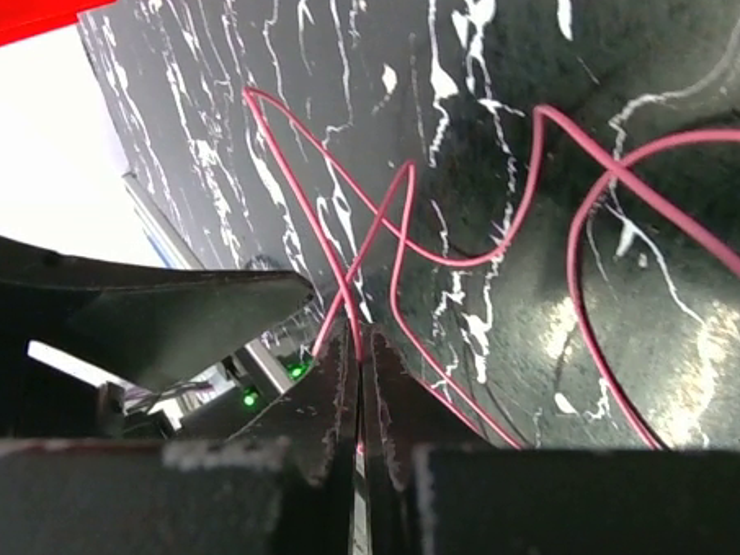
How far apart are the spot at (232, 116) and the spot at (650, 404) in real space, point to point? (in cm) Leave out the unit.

20.3

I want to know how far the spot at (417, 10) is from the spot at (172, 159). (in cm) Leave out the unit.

31.0

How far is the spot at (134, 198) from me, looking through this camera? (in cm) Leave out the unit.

65.1

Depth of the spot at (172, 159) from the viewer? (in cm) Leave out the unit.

41.0

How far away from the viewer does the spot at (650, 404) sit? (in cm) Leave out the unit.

13.1

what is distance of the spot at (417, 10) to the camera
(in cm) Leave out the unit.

13.3

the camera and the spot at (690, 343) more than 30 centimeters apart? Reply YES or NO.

NO

